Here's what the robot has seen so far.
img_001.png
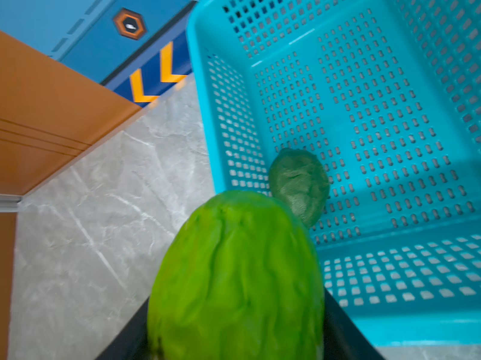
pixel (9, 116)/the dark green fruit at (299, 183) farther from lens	pixel (9, 116)
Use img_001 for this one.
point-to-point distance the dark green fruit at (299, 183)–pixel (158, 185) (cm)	27.9
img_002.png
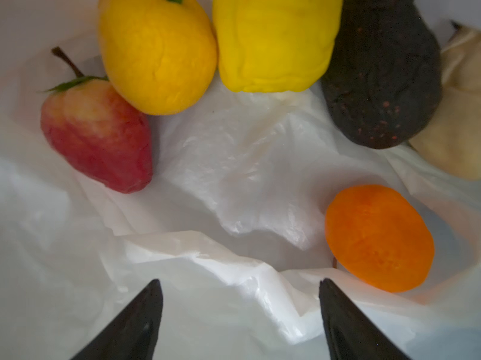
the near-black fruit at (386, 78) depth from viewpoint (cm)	9.9
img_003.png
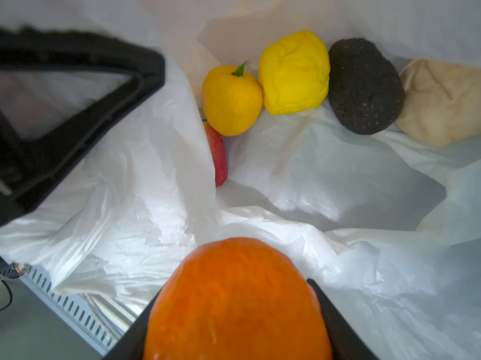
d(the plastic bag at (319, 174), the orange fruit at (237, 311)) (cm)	19.5
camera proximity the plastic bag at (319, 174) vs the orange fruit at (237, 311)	orange fruit
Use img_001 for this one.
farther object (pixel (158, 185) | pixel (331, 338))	pixel (158, 185)
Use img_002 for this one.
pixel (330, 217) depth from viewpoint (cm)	13.9
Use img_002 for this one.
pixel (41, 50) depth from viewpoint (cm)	14.8
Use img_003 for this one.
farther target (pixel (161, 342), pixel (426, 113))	pixel (426, 113)
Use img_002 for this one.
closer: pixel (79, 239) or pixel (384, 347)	pixel (384, 347)
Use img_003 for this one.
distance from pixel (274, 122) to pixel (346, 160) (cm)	8.9
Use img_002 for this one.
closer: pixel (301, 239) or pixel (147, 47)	pixel (147, 47)
